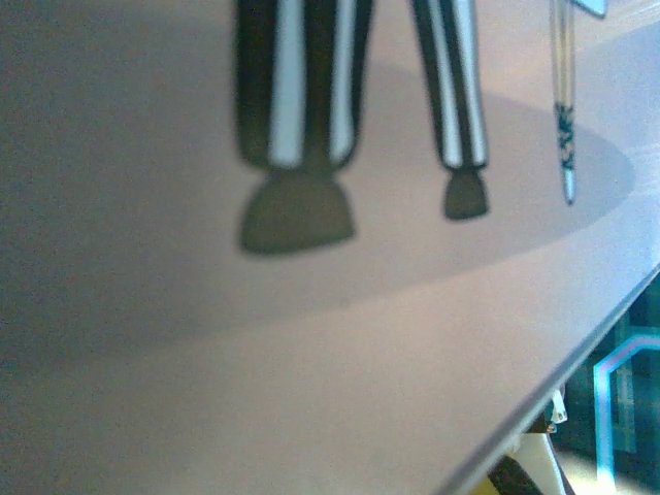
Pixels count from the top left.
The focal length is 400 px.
Looking at this photo, what's the depth of the point at (604, 467), in centimeters? -> 51.5cm.
Tell me the distance between the camera and the point at (644, 308). Use centimeters. -> 52.9cm.
Depth of the point at (650, 322) from the viewer, in centimeters? -> 52.3cm.
Tell me the distance between the camera and the point at (619, 408). Use centimeters. -> 52.1cm.
What's the depth of the point at (586, 441) in this frame, in centimeters? -> 53.1cm.
How far is the point at (568, 426) from me, looking through this camera, in centimeters? -> 54.5cm.
what depth is the point at (585, 464) at
Use centimeters. -> 52.6cm.
